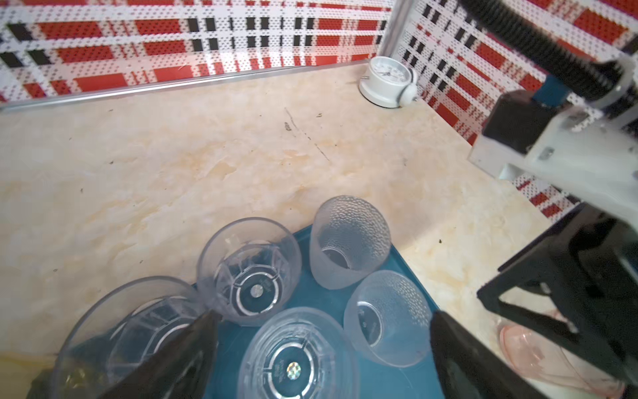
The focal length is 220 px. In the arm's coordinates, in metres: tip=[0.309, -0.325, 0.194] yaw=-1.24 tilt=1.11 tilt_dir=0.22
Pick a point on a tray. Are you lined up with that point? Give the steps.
Tray: at (386, 381)
Spot straight below the gripper: (285, 353)
Gap right in the image ≈ 0.113 m
Gap up in the image ≈ -0.023 m
Image right, in the arm's axes = (cos(yaw), sin(yaw)) = (cos(-1.24), sin(-1.24)) = (0.325, -0.946)
Image up, in the arm's axes = (-sin(yaw), cos(yaw)) = (0.946, 0.325)
Move = gap right × image right + gap up × image up = 0.113 × (0.325, -0.946) + (-0.023) × (0.946, 0.325) = (0.015, -0.114) m
New position = tip + move = (0.309, -0.325) + (0.015, -0.114) = (0.324, -0.439) m
Length of the move = √(0.015² + (-0.114)²) = 0.115 m
Lined up (within 0.02 m)? 0.115 ≥ 0.02, so no
